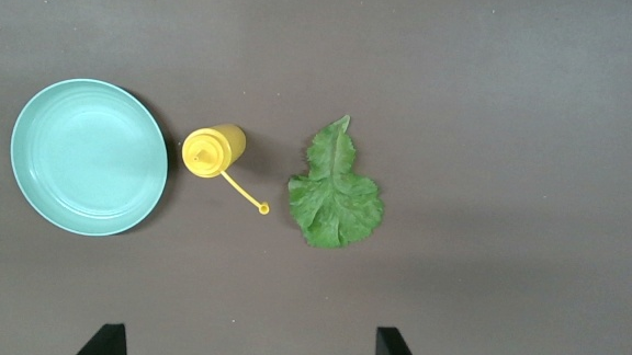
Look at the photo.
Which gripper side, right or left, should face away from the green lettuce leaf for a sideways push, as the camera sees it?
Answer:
Left
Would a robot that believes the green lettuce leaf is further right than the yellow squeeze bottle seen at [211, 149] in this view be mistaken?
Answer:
No
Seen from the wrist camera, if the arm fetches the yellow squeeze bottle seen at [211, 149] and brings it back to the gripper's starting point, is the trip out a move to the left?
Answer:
Yes
